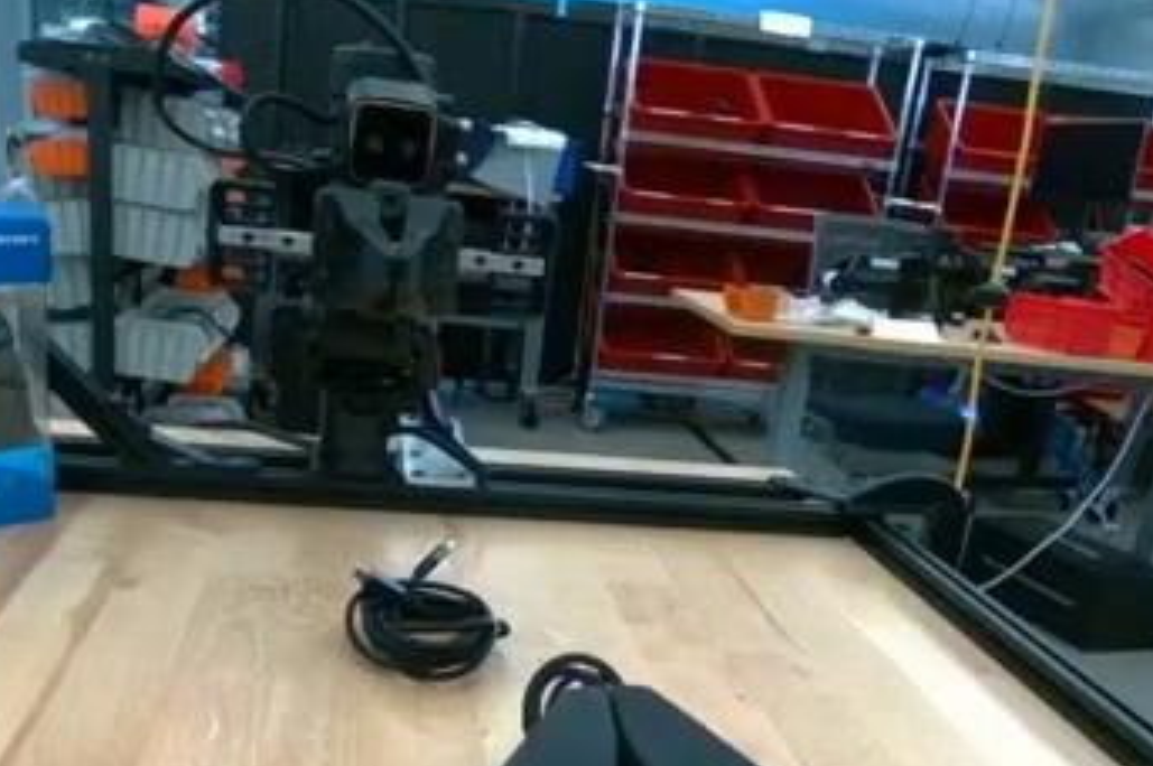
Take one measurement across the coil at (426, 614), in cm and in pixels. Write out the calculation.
True span ≈ 6.0 cm
Edges: (363, 657), (463, 589)
Span in pixels = √((463 − 363)² + (657 − 589)²) = 121 px
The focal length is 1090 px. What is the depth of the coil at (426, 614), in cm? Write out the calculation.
Distance = focal length × true span / span in pixels = 1090 × 6.0 / 121 = 54.0 cm
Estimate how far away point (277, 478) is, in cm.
73.1
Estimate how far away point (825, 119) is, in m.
3.969
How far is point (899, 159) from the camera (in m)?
4.064
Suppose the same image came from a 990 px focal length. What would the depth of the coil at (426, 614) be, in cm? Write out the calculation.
Distance = focal length × true span / span in pixels = 990 × 6.0 / 121 = 49.1 cm
